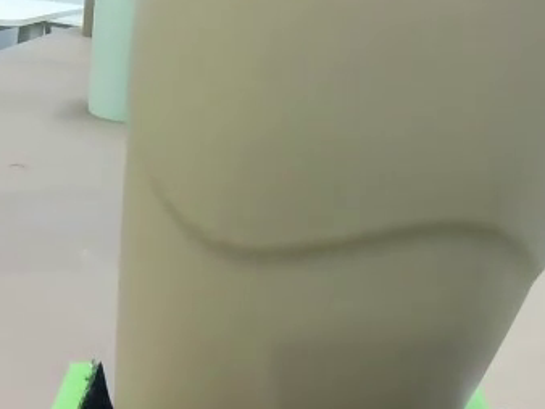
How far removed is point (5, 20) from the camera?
1.085 metres

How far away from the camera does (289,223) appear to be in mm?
68

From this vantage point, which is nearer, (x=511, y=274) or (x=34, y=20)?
(x=511, y=274)

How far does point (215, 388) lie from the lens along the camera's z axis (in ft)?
0.269

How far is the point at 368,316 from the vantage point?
7.2 centimetres

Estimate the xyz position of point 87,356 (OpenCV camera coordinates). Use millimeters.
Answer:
(-68, 57, 205)

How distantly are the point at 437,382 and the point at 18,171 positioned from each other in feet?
1.092

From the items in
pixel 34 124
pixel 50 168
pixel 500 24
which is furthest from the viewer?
pixel 34 124

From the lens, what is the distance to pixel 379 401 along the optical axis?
80mm

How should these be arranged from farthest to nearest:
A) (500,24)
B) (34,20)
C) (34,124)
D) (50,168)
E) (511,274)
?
(34,20), (34,124), (50,168), (511,274), (500,24)

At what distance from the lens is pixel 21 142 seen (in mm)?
409

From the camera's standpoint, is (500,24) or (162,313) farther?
(162,313)

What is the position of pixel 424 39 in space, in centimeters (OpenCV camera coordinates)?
(1.6, -1.6, 5.6)

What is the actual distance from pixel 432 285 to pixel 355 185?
18 millimetres

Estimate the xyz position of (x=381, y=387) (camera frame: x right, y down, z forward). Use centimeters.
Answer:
(1.6, 2.6, 7.9)

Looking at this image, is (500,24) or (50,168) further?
(50,168)

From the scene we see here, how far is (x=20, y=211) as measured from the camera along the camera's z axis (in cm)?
30.3

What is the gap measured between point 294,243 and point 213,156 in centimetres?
1.4

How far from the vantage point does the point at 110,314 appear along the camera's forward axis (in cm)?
23.4

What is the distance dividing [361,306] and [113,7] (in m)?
0.460

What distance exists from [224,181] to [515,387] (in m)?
0.230

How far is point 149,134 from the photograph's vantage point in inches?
2.99
